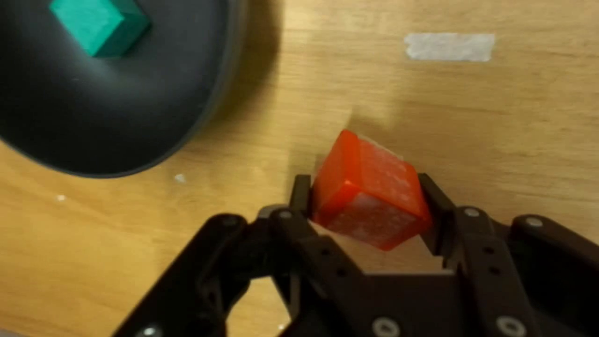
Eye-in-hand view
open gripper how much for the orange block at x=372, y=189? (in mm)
Probably around 51 mm.
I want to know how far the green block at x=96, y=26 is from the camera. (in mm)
181 mm from the camera.
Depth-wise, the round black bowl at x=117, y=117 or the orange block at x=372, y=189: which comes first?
The orange block is closer to the camera.
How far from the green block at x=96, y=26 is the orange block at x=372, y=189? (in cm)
Roughly 16.6 cm in a straight line.
